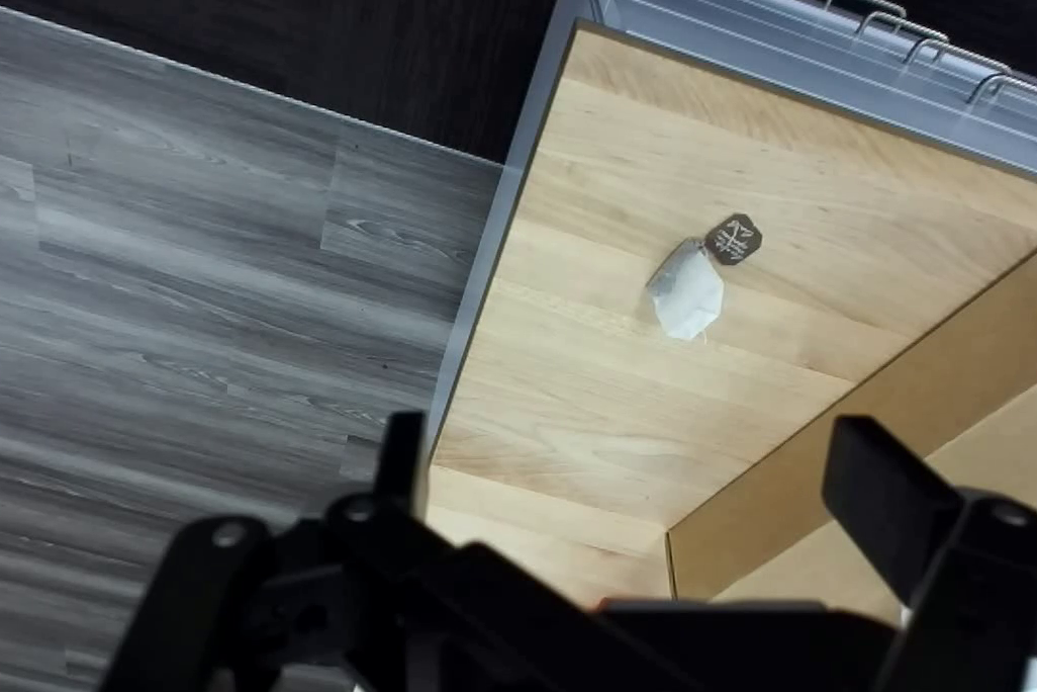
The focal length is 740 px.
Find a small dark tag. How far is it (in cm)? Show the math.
Position in the image: (734, 239)
Edges: (713, 255), (754, 224)
Size in the image = sqrt((754 - 713)^2 + (255 - 224)^2) = 51 px
Physical size ≈ 2.9 cm
Distance from the camera = focal length * physical size / size in the image = 740 * 2.9 / 51 = 42.1 cm
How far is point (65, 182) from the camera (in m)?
1.39
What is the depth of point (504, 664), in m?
0.08
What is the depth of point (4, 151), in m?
1.36
